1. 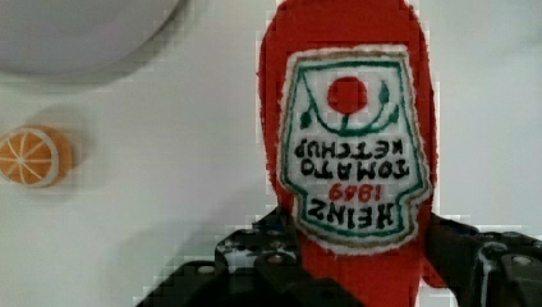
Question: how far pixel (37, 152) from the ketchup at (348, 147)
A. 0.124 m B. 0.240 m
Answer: B

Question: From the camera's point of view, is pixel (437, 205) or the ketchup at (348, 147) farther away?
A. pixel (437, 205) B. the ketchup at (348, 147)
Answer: A

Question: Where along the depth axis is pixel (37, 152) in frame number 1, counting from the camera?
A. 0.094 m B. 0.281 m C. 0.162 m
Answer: B

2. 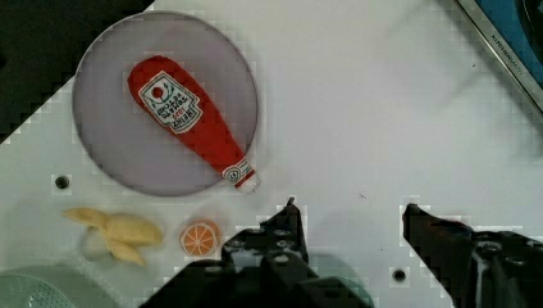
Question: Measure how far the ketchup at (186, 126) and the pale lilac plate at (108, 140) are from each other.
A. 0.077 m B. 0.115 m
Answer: B

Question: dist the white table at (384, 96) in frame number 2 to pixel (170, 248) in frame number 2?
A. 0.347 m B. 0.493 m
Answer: A

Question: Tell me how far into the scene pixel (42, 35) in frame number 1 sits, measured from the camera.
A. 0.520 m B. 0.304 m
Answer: B

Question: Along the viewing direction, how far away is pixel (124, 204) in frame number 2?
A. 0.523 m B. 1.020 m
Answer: A

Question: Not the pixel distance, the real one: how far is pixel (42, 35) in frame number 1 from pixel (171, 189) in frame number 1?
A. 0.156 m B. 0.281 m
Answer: A

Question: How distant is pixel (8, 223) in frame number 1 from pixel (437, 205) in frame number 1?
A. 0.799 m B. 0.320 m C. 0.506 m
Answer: B

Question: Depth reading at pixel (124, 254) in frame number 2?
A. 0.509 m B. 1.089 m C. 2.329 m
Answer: A

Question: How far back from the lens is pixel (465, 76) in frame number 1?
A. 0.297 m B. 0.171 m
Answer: A

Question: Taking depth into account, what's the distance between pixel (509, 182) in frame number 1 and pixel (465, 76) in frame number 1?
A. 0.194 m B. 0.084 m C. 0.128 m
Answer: B

